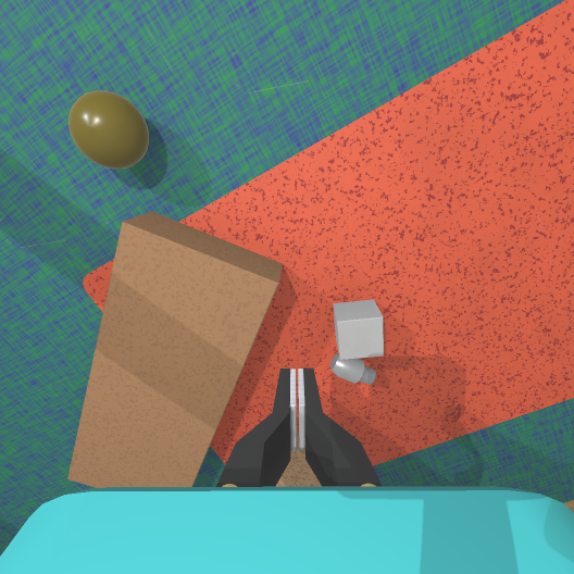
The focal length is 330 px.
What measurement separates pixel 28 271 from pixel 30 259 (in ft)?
0.036

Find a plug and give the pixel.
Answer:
[352, 370]

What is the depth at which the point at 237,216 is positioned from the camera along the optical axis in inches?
9.33

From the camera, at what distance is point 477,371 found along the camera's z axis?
0.906 ft

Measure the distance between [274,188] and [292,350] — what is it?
0.132 metres

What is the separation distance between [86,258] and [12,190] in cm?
6.6

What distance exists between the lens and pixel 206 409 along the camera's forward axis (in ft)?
0.806

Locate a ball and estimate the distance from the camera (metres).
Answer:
(109, 129), 0.184 metres

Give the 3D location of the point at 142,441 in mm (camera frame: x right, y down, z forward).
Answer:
(-115, 124, 260)

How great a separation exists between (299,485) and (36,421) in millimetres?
265

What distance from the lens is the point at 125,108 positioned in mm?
189

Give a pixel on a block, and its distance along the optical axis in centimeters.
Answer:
[359, 329], 23.0 centimeters

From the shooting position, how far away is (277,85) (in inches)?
8.19

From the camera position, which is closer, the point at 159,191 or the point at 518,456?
the point at 159,191

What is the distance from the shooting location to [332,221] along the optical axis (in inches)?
9.27

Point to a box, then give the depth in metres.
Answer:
[167,352], 0.229 metres

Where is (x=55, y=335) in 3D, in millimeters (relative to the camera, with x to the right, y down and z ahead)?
(-198, 42, 281)

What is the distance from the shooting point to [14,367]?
29.5cm

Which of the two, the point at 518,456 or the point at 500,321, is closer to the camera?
the point at 500,321

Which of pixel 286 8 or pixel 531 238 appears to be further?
pixel 531 238

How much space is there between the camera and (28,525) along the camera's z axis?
0.071m
